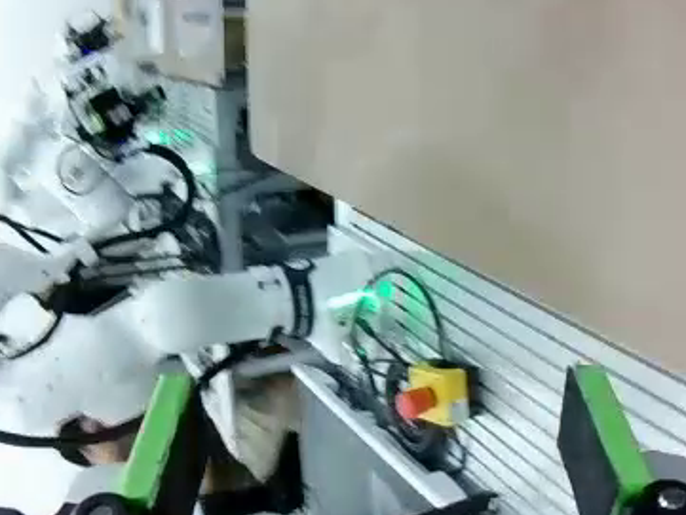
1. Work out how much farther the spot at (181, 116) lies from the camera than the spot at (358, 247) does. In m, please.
1.27
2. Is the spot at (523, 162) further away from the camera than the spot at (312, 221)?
No
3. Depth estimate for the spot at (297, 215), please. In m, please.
2.68
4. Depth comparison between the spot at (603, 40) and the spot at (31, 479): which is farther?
spot at (31, 479)
